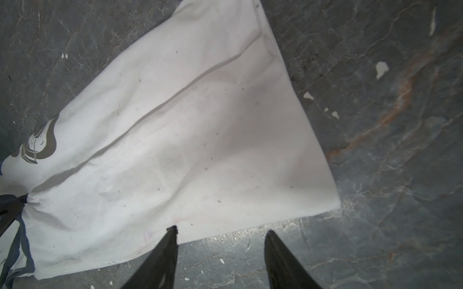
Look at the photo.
* **range to the white cloth @ (187,146) from gripper tips (cm):** 9
